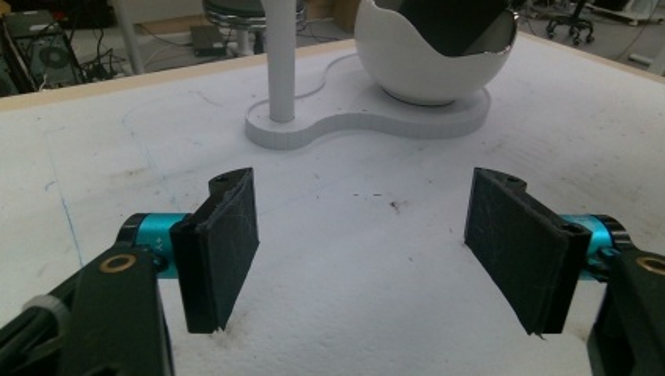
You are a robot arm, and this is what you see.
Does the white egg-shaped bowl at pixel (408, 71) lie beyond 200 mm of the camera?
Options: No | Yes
Yes
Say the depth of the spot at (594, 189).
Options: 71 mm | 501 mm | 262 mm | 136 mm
262 mm
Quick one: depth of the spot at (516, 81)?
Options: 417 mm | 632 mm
417 mm
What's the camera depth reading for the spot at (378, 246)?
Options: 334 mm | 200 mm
200 mm
